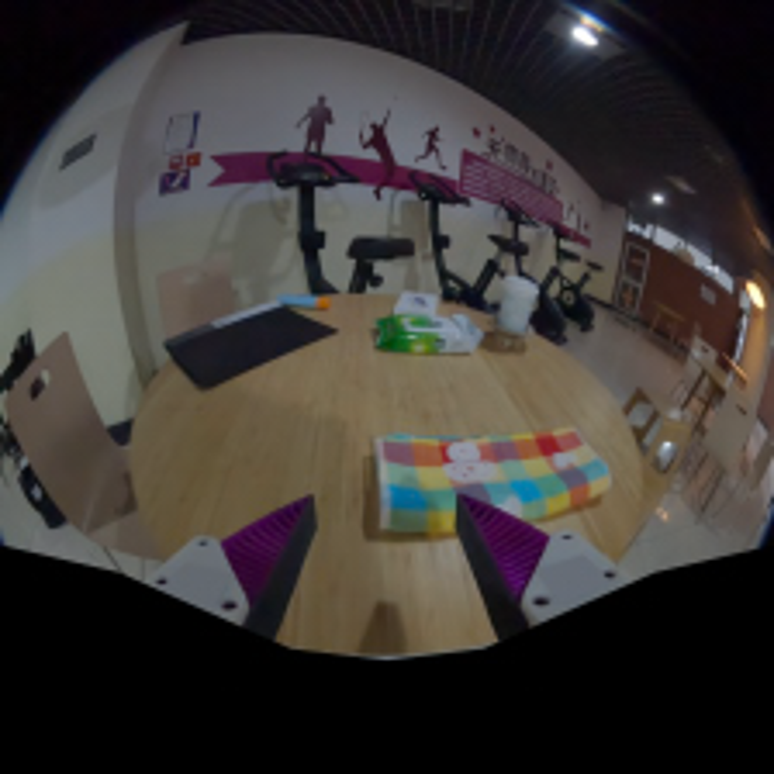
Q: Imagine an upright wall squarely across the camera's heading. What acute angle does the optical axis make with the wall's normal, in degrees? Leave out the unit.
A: 33
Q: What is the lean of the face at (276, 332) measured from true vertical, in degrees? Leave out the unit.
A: 87
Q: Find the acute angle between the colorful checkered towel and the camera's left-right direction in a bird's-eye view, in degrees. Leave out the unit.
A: 6
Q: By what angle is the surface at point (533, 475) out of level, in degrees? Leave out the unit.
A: 4
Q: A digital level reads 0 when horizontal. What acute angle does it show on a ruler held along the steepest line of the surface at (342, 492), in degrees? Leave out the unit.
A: 0
